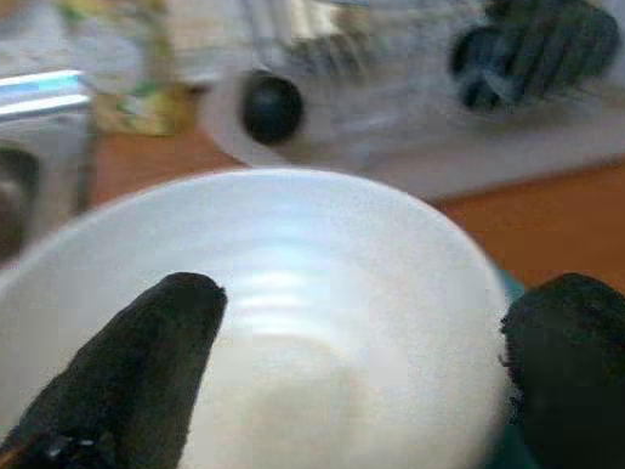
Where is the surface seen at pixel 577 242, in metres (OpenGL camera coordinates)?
(0.149, -0.004, -0.268)

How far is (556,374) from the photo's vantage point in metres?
0.077

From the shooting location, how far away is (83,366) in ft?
0.214

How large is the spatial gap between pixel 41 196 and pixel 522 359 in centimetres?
36.8

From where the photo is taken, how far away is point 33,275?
0.589 feet

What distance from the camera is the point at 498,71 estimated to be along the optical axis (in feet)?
1.158

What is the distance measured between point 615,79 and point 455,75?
13.7 centimetres

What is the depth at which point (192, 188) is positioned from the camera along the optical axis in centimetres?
20.6

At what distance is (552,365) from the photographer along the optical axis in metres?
0.078

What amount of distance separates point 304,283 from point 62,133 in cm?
34.9

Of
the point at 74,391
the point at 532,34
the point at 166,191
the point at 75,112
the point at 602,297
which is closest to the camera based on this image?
the point at 74,391

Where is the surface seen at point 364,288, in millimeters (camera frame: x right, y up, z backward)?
(20, -20, -183)

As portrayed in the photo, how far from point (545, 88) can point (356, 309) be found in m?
0.278

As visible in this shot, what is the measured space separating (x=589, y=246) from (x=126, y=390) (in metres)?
0.270

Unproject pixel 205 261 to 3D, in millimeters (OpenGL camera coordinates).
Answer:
(-45, -12, -208)

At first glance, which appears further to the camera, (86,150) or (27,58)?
(27,58)

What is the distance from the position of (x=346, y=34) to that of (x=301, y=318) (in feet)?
1.017

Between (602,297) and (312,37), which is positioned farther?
(312,37)

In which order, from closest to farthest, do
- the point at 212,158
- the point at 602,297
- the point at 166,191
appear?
the point at 602,297 → the point at 166,191 → the point at 212,158

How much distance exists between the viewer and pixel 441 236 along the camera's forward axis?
0.157 metres

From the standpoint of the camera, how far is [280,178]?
0.200m

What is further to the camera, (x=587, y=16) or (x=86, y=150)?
(x=86, y=150)

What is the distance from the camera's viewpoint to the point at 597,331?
0.073 meters
